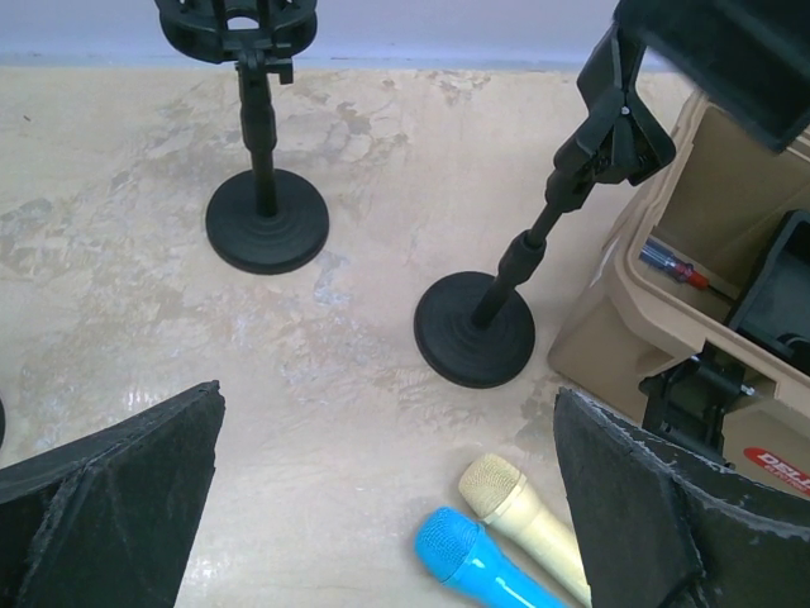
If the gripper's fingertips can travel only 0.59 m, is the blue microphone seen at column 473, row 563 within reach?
yes
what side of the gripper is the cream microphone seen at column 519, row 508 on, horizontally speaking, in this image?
right
